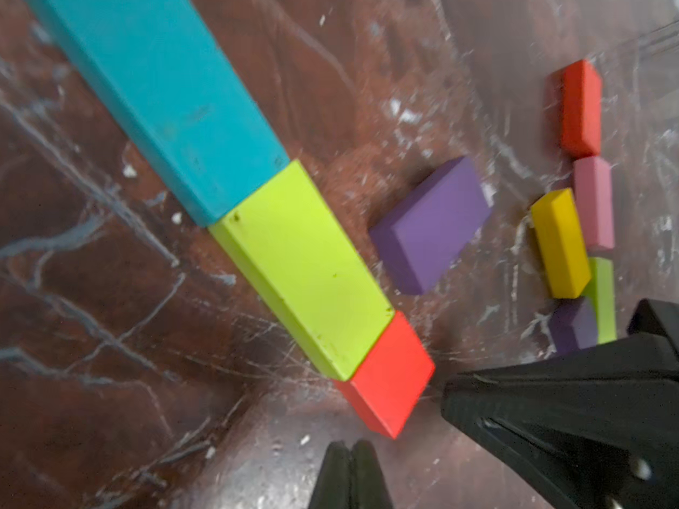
the magenta block near <427, 227> span across ... 3.1 centimetres
the yellow bar near <284, 239> distance from lens ... 10.3 centimetres
